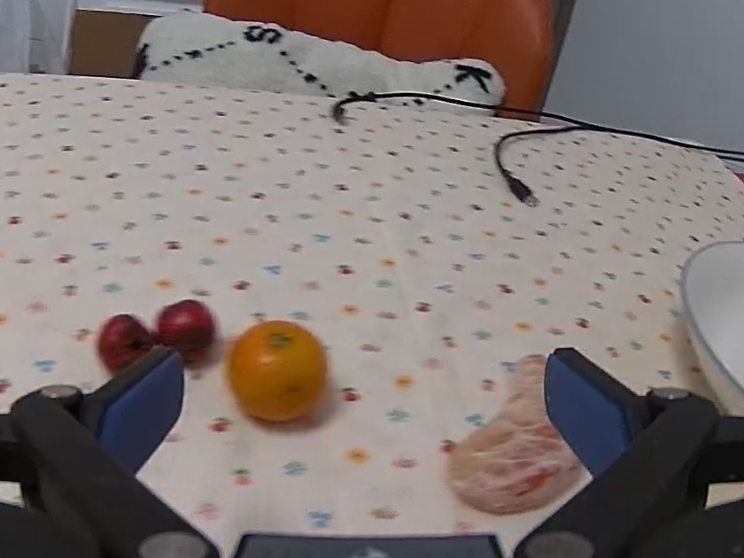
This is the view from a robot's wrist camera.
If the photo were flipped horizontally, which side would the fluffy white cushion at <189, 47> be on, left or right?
Right.
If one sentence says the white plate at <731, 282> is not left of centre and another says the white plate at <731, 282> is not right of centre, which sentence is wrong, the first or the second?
The second.
